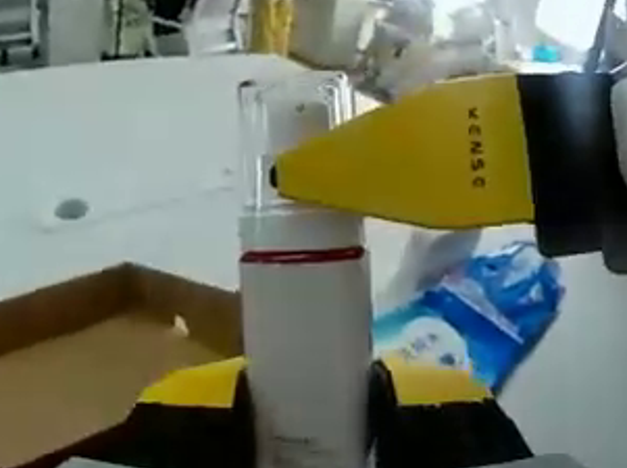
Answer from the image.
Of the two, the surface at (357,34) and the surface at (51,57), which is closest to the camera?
The surface at (51,57) sits closer.
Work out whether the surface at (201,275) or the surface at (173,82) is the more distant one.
Looks like the surface at (173,82).
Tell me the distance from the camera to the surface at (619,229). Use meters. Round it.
Estimated at 0.07 m.
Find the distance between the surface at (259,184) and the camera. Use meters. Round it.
It's 0.10 m away.
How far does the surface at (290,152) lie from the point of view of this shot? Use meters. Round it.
0.09 m, roughly.
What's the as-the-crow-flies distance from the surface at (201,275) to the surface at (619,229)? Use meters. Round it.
Looks like 0.38 m.
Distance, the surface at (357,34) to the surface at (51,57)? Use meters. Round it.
About 3.02 m.
